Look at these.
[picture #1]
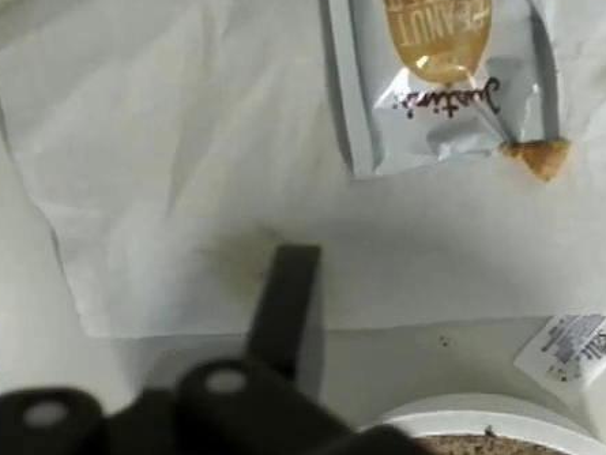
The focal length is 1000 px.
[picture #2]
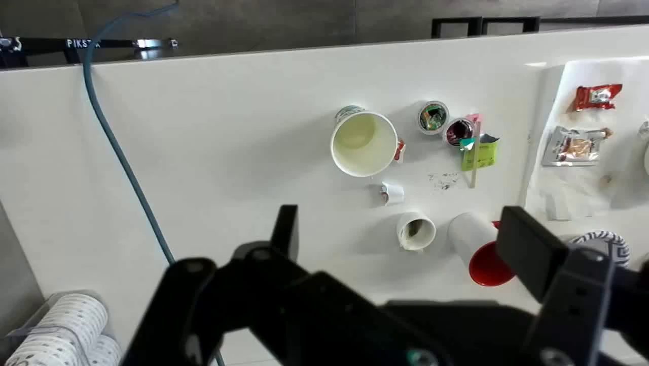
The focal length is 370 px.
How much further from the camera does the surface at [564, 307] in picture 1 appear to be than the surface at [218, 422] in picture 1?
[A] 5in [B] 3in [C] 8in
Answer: [C]
